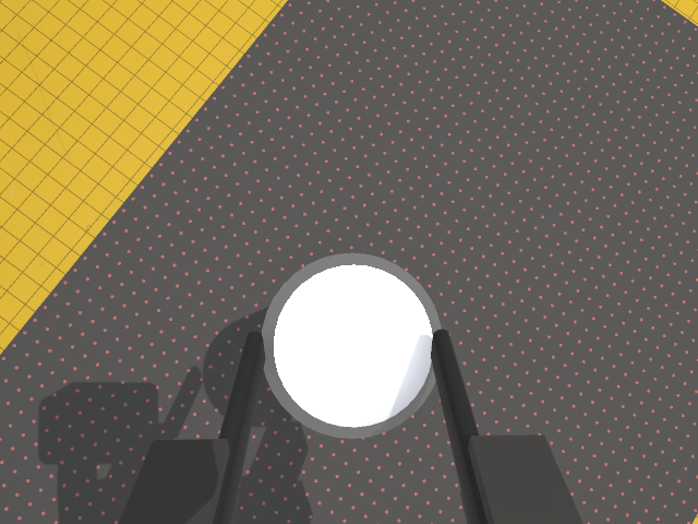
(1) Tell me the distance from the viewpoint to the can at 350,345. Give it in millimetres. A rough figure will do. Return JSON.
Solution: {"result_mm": 135}
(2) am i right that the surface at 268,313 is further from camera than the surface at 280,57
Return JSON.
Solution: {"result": false}
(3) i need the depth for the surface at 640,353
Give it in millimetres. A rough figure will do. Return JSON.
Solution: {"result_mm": 281}
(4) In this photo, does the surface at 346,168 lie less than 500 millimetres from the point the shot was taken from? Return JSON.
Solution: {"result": true}
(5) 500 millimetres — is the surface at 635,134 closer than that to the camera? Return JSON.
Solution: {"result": true}
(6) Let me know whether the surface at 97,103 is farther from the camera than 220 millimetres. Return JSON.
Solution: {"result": true}
